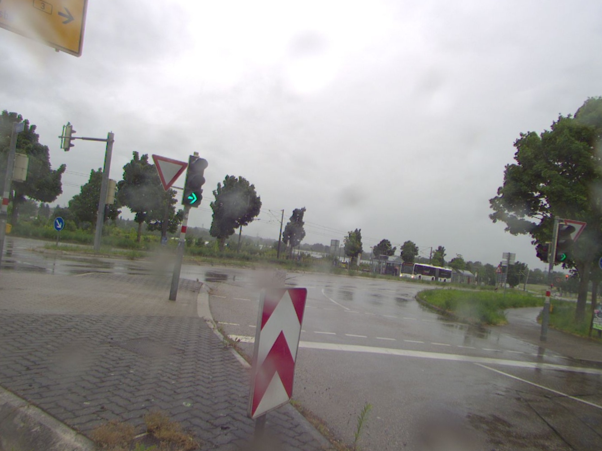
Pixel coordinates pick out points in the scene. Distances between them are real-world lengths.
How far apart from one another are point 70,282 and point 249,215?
1619 inches

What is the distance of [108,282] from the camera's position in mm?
11682

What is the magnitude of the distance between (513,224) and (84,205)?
5070cm

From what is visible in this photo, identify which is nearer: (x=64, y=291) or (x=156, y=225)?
(x=64, y=291)

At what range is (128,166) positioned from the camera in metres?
42.6

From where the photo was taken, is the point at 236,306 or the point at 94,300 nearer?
the point at 94,300

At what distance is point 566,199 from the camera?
1654cm

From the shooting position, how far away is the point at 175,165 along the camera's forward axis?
1018 centimetres

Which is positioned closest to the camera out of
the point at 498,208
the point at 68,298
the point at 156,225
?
the point at 68,298

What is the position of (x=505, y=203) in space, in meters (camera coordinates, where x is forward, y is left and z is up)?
(20.40, -9.44, 0.99)

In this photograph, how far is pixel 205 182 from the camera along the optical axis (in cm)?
1020

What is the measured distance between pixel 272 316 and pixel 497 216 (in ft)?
47.6

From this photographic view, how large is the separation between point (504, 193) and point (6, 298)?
20.7 metres

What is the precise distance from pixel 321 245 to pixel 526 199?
19.3m

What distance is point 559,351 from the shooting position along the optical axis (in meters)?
11.7

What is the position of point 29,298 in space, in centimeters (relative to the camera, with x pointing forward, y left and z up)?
(797, 490, -126)

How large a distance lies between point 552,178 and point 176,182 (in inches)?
563

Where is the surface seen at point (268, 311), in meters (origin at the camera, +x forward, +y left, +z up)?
(11.05, 0.82, -2.09)

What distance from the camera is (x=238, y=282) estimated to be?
1795cm

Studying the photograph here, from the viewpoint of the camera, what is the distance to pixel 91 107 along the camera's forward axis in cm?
878

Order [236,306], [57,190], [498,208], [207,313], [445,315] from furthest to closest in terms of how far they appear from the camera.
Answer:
[57,190], [498,208], [445,315], [236,306], [207,313]

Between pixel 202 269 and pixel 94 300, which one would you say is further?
pixel 202 269

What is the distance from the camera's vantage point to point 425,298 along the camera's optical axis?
71.1 ft
